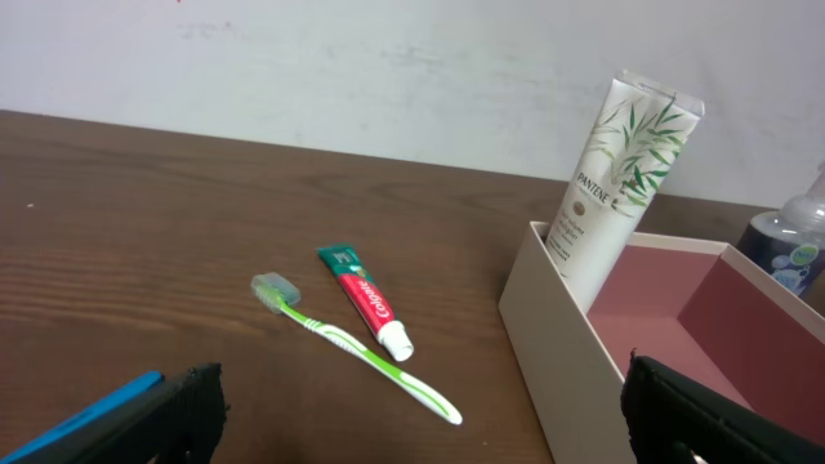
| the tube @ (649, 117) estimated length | 12 cm |
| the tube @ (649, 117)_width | 5 cm |
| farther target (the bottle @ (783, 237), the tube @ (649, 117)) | the bottle |
